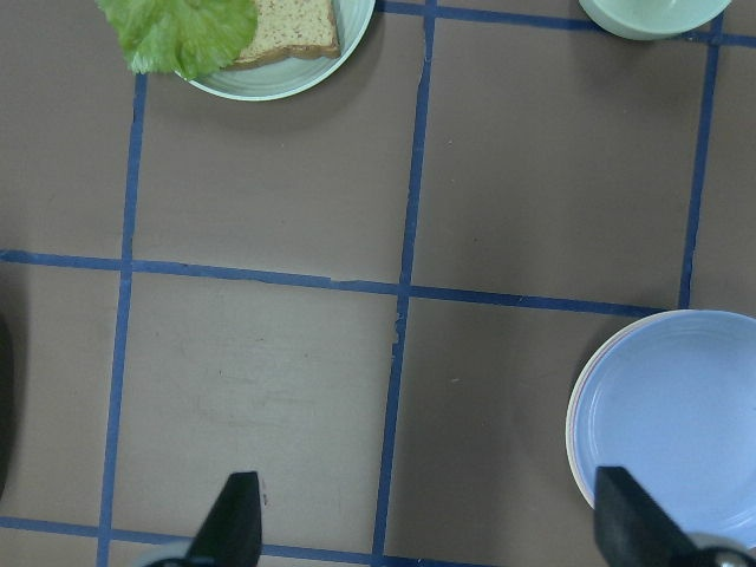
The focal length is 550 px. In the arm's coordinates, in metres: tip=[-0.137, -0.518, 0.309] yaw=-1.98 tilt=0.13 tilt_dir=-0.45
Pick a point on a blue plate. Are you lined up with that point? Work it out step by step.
Blue plate: pixel (663, 404)
Where the gripper would land: (396, 356)
Error right in the image: about 0.230 m
Error up in the image: about -0.044 m
Image right, in the arm's axes = (cos(yaw), sin(yaw)) = (cos(-1.98), sin(-1.98)) = (-0.398, -0.917)
Image up, in the arm's axes = (-sin(yaw), cos(yaw)) = (0.917, -0.398)
Move = error right * image right + error up * image up = 0.230 * (-0.398, -0.917) + (-0.044) * (0.917, -0.398) = (-0.132, -0.193) m
New position = tip + move = (-0.137, -0.518) + (-0.132, -0.193) = (-0.269, -0.711) m
Distance to move = sqrt((-0.132)^2 + (-0.193)^2) = 0.234 m
Lined up (within 0.02 m)? 0.234 >= 0.02, so no
